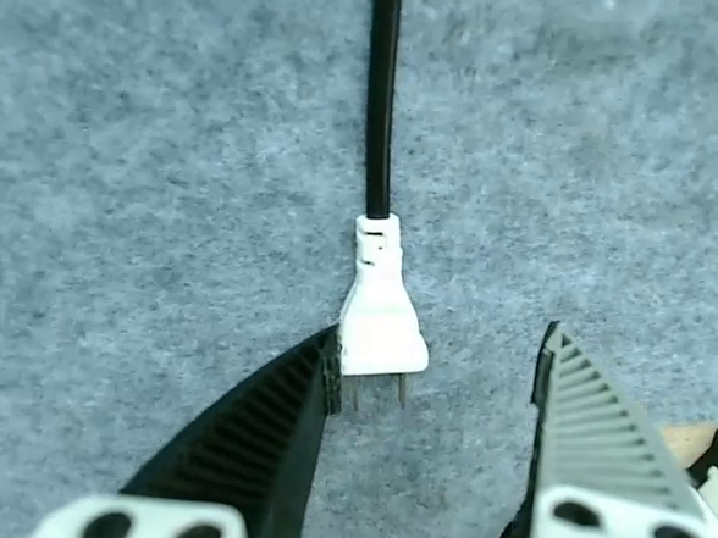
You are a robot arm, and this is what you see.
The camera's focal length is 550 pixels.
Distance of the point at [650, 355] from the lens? 16 centimetres
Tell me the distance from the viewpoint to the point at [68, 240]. 12 centimetres
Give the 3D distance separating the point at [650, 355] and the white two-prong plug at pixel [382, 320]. 8 centimetres
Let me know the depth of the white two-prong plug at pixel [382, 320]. 13 centimetres
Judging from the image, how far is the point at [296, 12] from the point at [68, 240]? 7 centimetres
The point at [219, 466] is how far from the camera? 9 centimetres
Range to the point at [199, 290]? 13 centimetres
